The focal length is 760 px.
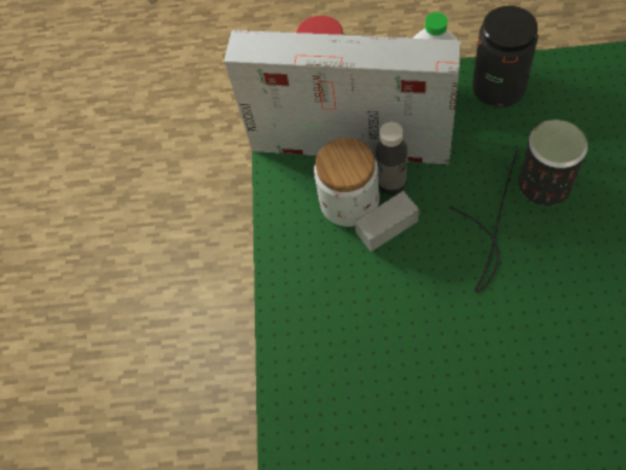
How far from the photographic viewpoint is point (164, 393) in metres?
1.74

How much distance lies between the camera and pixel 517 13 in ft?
3.40

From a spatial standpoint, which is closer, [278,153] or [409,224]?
[409,224]

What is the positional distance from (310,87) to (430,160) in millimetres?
224

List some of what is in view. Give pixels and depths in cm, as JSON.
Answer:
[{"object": "block", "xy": [387, 221], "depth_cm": 102.7}, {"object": "box", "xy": [343, 90], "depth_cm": 97.8}, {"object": "bottle", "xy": [391, 160], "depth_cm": 100.6}]

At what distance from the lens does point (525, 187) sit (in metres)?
1.04

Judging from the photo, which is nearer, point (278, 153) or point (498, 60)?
point (498, 60)

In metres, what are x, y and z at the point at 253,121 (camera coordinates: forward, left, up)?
(1.073, 0.084, 0.161)

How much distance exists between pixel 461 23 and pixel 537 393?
1449mm

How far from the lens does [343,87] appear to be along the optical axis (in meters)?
0.97

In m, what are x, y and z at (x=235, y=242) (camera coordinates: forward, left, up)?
(1.894, 0.193, -0.018)

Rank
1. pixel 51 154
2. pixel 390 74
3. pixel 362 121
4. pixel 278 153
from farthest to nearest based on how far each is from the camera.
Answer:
pixel 51 154 → pixel 278 153 → pixel 362 121 → pixel 390 74

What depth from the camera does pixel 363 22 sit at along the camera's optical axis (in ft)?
7.14

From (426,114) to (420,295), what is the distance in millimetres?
241

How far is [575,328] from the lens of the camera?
3.192 feet

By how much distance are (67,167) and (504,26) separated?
1.38m

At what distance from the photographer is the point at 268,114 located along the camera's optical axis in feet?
3.45

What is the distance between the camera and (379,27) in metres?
2.16
